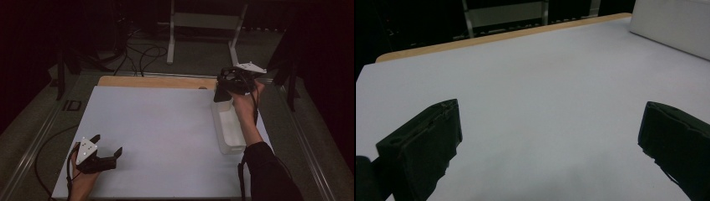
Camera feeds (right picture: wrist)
State how much farther from the camera the tray seen at (673, 25) is than pixel (533, 149).
A: 7 inches
B: 13 inches
A

If you stretched a string from the tray seen at (673, 25) straight to pixel (533, 149), how long would it be?
A: 10 inches
B: 15 inches
C: 24 inches
D: 6 inches
B

What's the distance between pixel (593, 11) and pixel (604, 43)?
A: 33 inches
B: 19 inches
C: 58 inches
D: 103 inches
D

Tell me the distance from the viewpoint to pixel (593, 11).
A: 103 inches
B: 197 inches
A

Which one is less deep in the scene, pixel (604, 43) or pixel (615, 152)?
A: pixel (604, 43)
B: pixel (615, 152)
B

Estimate the distance between the camera and pixel (646, 8).
A: 16 inches
B: 5 inches
C: 3 inches
D: 9 inches
A

depth of pixel (522, 67) relative to pixel (534, 146), how much more
A: 5 inches
B: 2 inches
C: 23 inches
D: 11 inches
A

distance from pixel (522, 67) to pixel (646, 8)?
A: 13 inches
B: 6 inches
A

